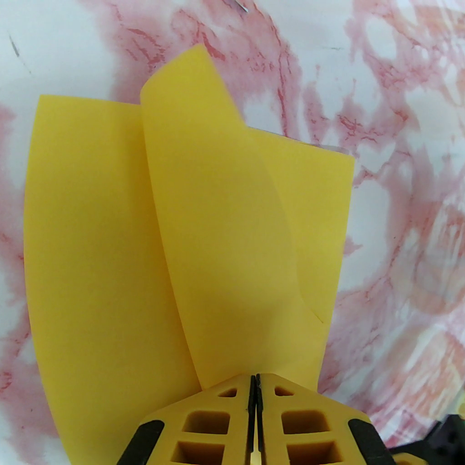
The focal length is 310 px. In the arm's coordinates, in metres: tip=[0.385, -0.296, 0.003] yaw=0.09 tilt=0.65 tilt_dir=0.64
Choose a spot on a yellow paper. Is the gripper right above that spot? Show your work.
Yellow paper: pixel (113, 356)
Spot straight below the gripper: (236, 375)
Error right in the picture ≈ -0.038 m
Error up in the picture ≈ 0.020 m
Picture right, in the arm's axes = (cos(yaw), sin(yaw)) = (cos(0.09), sin(0.09)) = (0.996, 0.090)
Picture up, in the arm's axes = (-sin(yaw), cos(yaw)) = (-0.090, 0.996)
Move = error right × picture right + error up × picture up = -0.038 × (0.996, 0.090) + 0.020 × (-0.090, 0.996) = (-0.040, 0.017) m
Target = tip + move = (0.385, -0.296) + (-0.040, 0.017) = (0.345, -0.279) m
Distance to move = √((-0.040)² + 0.017²) = 0.043 m
Lined up (within 0.02 m)? 0.043 ≥ 0.02, so no
